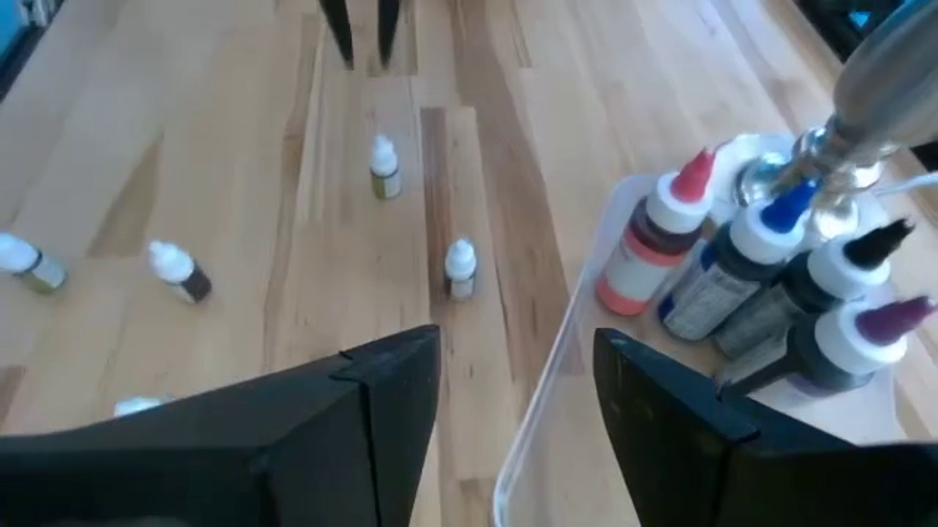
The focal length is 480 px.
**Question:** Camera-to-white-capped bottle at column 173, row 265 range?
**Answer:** roughly 25.2 cm

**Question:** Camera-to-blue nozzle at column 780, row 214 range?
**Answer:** roughly 20.8 cm

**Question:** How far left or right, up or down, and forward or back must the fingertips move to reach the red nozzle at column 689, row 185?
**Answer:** 8.4 cm to the right; 1.4 cm up; 11.7 cm forward

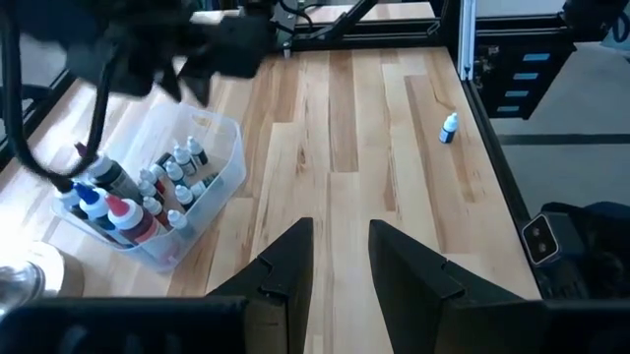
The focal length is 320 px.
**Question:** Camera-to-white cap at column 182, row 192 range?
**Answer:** roughly 39.6 cm

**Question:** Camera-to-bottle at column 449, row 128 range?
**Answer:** roughly 45.8 cm

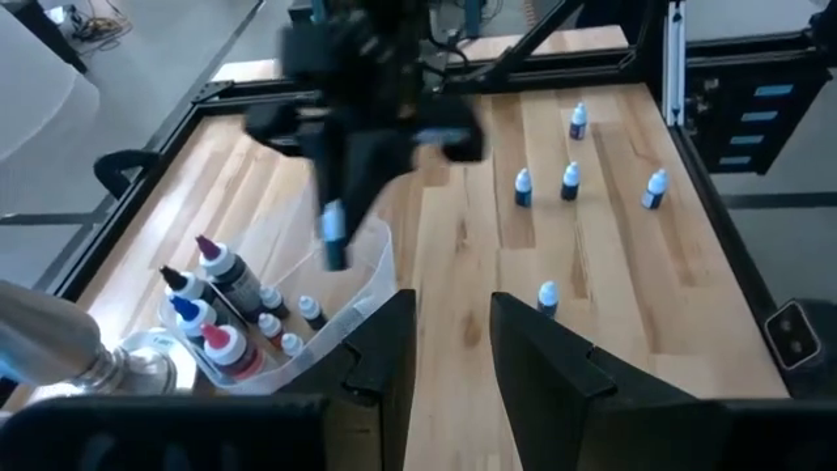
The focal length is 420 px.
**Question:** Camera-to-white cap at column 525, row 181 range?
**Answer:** roughly 49.1 cm

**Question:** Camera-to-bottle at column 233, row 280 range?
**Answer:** roughly 39.7 cm

